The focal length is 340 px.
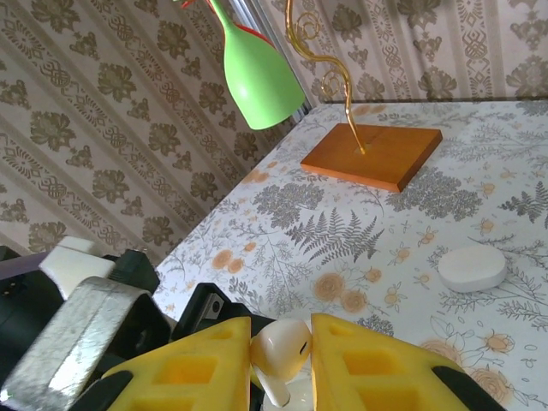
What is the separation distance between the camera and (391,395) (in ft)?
0.191

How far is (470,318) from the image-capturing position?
313 millimetres

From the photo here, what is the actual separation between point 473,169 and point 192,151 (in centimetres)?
54.0

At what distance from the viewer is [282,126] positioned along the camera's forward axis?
0.864 m

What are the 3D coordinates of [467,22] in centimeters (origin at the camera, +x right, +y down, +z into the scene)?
(27.2, -25.9, 46.9)

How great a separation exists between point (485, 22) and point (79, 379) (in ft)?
1.905

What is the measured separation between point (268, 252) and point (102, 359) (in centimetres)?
43.0

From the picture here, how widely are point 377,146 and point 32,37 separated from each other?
0.585 meters

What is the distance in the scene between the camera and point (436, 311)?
13.13 inches

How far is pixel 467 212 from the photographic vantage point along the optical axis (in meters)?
0.394

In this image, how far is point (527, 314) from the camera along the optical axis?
0.293 metres

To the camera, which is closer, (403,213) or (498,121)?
(403,213)

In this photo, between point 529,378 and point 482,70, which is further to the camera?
point 482,70

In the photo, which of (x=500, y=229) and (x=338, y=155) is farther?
(x=338, y=155)

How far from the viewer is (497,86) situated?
50.5cm

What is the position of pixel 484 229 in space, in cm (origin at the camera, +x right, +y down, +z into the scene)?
(23.1, 2.7, 36.9)

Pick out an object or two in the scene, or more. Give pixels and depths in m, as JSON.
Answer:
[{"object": "white pebble", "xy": [473, 268], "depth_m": 0.319}]

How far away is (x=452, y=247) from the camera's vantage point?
372 millimetres
